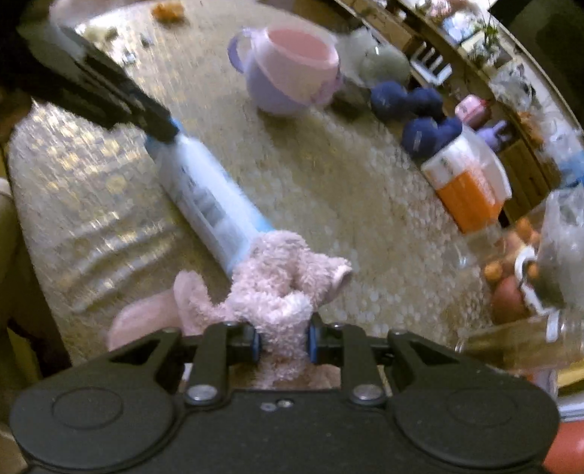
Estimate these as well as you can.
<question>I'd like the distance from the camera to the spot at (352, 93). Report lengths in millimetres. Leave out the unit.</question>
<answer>363</answer>
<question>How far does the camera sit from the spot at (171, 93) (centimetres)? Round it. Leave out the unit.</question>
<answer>28</answer>
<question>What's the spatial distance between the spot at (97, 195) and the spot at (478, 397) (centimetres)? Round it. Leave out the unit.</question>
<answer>29</answer>
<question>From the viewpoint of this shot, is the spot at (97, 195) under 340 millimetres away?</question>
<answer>Yes.</answer>
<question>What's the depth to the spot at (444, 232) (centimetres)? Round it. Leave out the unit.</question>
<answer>37</answer>
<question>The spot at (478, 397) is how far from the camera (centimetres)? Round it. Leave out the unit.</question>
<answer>4</answer>
